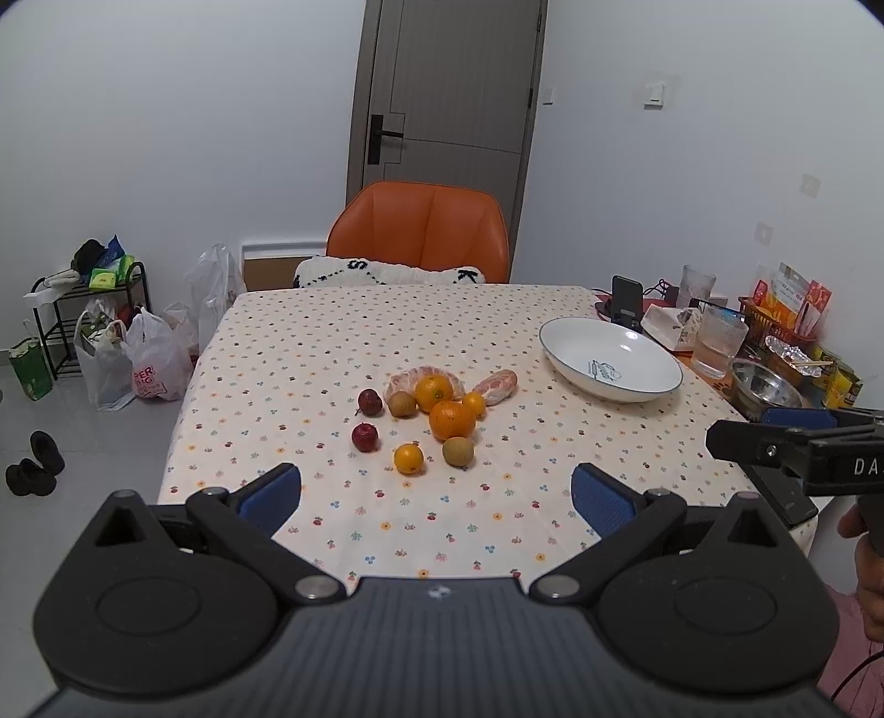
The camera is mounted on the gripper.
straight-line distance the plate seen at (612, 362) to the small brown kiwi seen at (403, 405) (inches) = 12.9
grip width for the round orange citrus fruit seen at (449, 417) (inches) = 1.7
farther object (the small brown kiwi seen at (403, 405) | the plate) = plate
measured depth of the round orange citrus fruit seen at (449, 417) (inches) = 14.7
